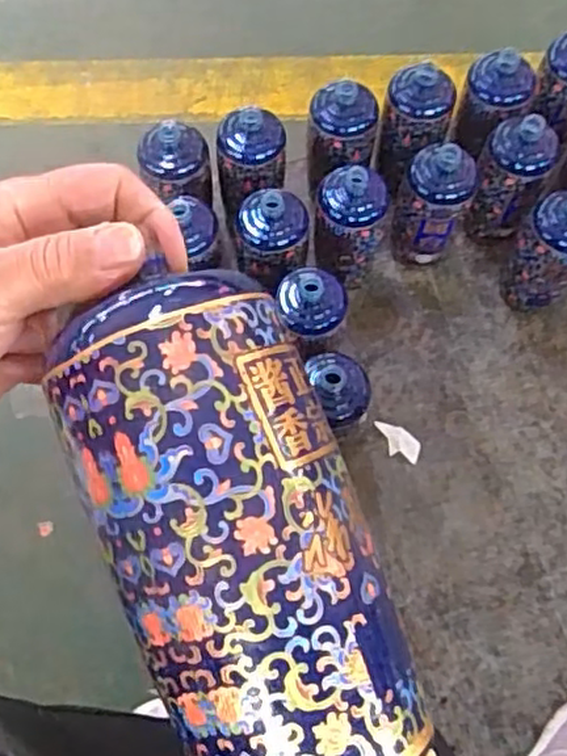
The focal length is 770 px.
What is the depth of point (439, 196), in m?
0.895
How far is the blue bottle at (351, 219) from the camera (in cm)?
91.2
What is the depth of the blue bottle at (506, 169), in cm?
92.8
